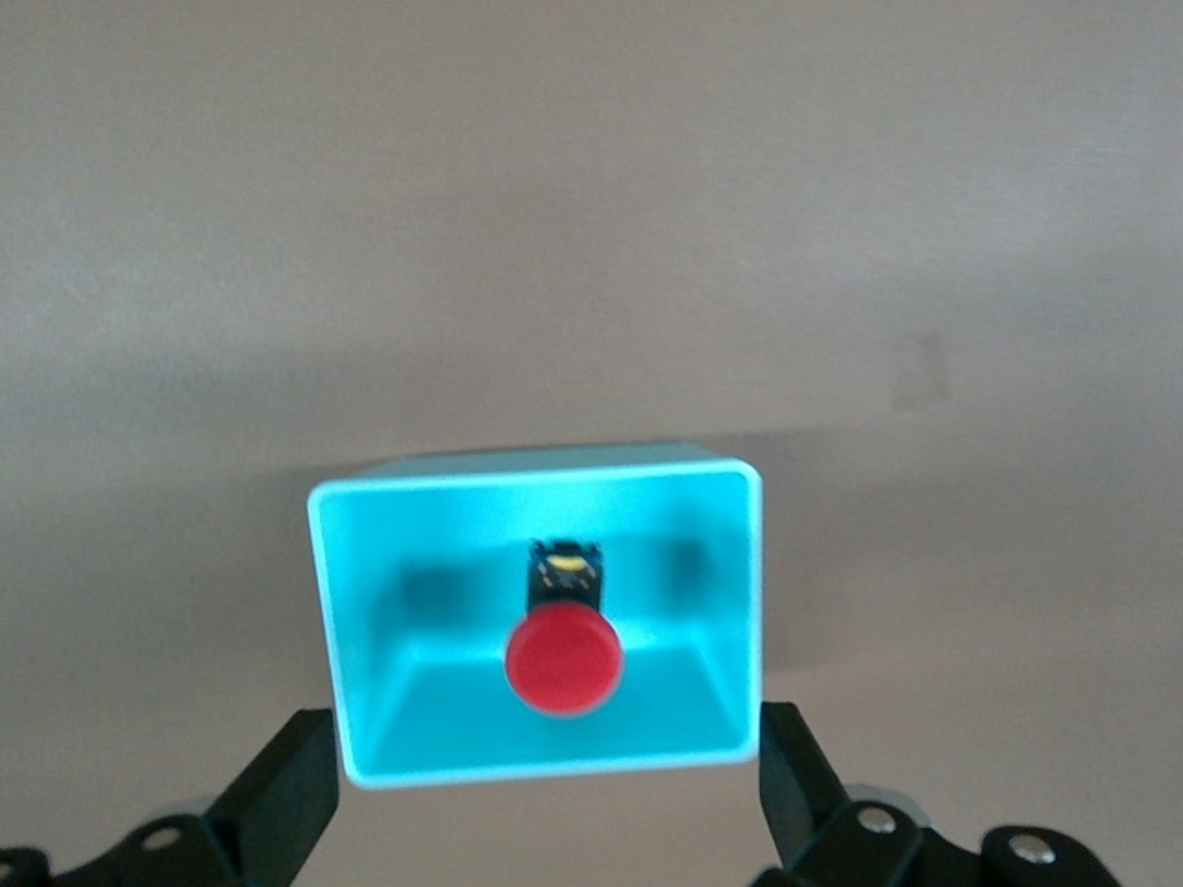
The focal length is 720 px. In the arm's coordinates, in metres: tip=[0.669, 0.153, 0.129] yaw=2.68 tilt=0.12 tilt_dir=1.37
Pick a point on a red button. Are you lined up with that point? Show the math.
Red button: pixel (564, 662)
Spot straight below the gripper: (558, 589)
Gap right in the picture ≈ 0.001 m
Gap up in the picture ≈ -0.018 m
Picture right, in the arm's axes = (cos(yaw), sin(yaw)) = (cos(2.68), sin(2.68)) = (-0.895, 0.445)
Picture up, in the arm's axes = (-sin(yaw), cos(yaw)) = (-0.445, -0.895)
Move = gap right × picture right + gap up × picture up = 0.001 × (-0.895, 0.445) + (-0.018) × (-0.445, -0.895) = (0.007, 0.017) m
Target = tip + move = (0.669, 0.153) + (0.007, 0.017) = (0.676, 0.170) m
Length of the move = √(0.007² + 0.017²) = 0.018 m
Lined up (within 0.02 m)? 0.018 < 0.02, so yes
